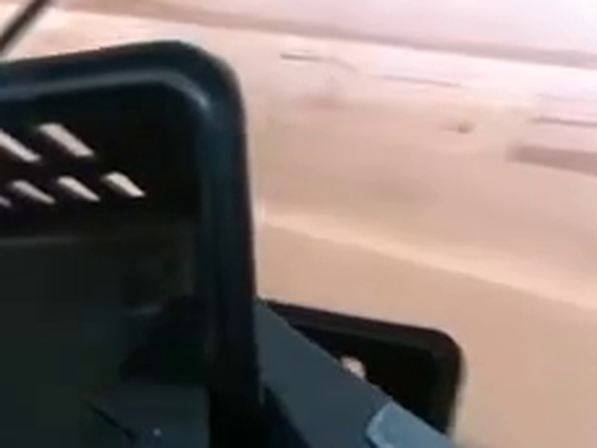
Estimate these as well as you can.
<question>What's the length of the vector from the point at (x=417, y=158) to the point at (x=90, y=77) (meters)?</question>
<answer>approx 0.199 meters</answer>
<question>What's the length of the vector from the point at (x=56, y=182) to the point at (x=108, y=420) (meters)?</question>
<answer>approx 0.070 meters</answer>
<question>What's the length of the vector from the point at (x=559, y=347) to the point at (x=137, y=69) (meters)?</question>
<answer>approx 0.168 meters</answer>
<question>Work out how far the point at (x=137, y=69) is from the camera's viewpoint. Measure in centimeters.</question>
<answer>It's roughly 8.7 centimeters from the lens.</answer>
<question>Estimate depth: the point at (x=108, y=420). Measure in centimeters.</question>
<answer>7.0 centimeters or so.</answer>
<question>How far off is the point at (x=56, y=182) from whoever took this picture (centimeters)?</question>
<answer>I'd say 13.2 centimeters.</answer>
